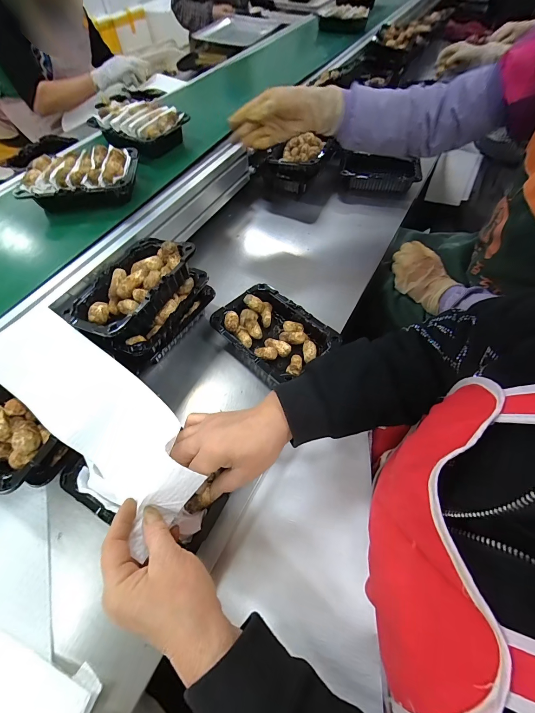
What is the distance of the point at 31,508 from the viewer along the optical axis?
0.380 metres

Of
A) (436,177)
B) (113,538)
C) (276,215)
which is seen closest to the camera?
(113,538)

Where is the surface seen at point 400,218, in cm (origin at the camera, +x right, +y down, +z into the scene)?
(29.9, -31.1, 67.6)

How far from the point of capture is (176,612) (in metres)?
0.224

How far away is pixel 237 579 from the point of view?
1.134 feet

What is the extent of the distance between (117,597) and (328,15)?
1.643 metres

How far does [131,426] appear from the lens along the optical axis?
363 mm

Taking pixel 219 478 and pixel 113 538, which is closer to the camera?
pixel 113 538

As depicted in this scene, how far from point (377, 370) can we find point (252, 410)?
138 millimetres

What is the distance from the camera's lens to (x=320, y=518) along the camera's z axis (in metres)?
0.371

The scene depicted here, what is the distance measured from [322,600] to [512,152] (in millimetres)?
1068

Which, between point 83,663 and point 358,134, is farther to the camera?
point 358,134

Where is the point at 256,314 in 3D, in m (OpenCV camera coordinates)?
(-0.019, -0.071, 0.509)

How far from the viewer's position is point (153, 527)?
27.7 centimetres

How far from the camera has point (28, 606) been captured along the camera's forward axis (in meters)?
0.324

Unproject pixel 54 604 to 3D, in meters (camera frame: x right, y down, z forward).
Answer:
(-0.231, 0.268, 0.325)

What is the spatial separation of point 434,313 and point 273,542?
483 mm

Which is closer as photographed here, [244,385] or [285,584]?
[285,584]

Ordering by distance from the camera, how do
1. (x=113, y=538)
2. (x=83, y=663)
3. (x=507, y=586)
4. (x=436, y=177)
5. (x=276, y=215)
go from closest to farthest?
(x=507, y=586)
(x=113, y=538)
(x=83, y=663)
(x=276, y=215)
(x=436, y=177)

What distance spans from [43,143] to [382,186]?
3.167 ft

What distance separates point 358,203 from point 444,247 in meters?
0.225

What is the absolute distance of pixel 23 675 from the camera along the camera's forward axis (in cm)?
29.2

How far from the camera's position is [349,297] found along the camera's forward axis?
549 mm
